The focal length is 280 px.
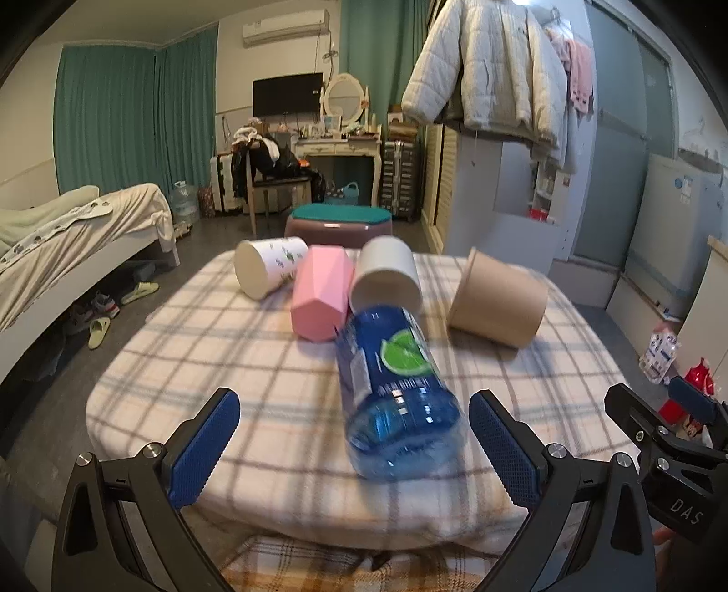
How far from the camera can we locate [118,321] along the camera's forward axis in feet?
3.573

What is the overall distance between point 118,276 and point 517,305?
2.083 meters

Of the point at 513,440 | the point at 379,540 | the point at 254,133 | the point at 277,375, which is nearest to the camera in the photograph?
the point at 513,440

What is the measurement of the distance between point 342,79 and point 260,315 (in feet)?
8.816

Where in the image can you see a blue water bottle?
(396, 391)

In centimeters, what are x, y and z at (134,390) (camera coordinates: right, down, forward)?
(-20.8, 7.5, 19.9)

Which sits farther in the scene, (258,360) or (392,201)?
(392,201)

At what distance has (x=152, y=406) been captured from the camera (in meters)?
0.189

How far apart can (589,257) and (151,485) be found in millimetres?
1836

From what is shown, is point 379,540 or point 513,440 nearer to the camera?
point 513,440

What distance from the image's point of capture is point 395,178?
2.115 meters

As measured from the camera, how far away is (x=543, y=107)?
610 millimetres

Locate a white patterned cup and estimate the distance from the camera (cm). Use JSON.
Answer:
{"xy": [269, 270], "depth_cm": 30.4}

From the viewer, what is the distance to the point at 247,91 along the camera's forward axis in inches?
82.56

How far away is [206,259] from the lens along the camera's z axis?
1.688 m

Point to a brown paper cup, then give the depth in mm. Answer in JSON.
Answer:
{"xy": [500, 298], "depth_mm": 229}

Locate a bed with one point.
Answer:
(68, 237)

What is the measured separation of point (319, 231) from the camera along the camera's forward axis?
76.4 centimetres

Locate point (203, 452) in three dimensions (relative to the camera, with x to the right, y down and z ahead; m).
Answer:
(-0.049, 0.046, 0.074)

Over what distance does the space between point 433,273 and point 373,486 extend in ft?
1.032

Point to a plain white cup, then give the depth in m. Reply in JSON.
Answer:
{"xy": [387, 280], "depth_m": 0.259}

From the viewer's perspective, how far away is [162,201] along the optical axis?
51.71 inches

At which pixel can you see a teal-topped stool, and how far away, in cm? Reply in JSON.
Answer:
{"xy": [339, 223], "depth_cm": 75.9}
